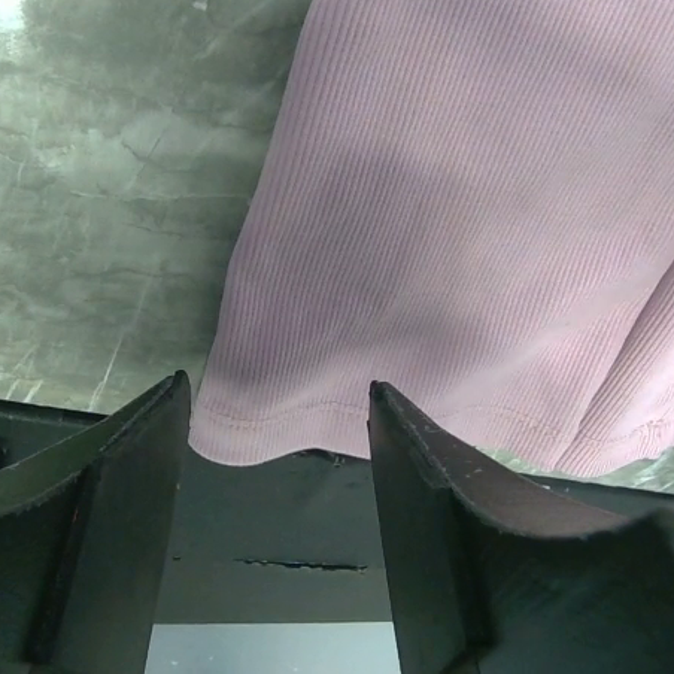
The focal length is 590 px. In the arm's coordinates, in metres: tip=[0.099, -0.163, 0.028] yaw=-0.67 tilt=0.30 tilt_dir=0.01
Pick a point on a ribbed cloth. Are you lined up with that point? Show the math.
Ribbed cloth: at (513, 219)
Where the gripper would land: (265, 345)
Offset right in the image ~ 0.069 m
Offset up in the image ~ 0.030 m
Image right, in the arm's axes = (cos(yaw), sin(yaw)) = (cos(-0.67), sin(-0.67)) = (0.784, -0.621)
Image up, in the arm's axes = (-sin(yaw), cos(yaw)) = (0.621, 0.784)
Move = offset right * image right + offset up * image up = 0.069 * (0.784, -0.621) + 0.030 * (0.621, 0.784) = (0.073, -0.019) m
Goal = tip + move = (0.099, -0.163) + (0.073, -0.019) = (0.172, -0.182) m
Length of the move = sqrt(0.073**2 + (-0.019)**2) = 0.075 m
Lined up (within 0.02 m)? 0.075 >= 0.02, so no
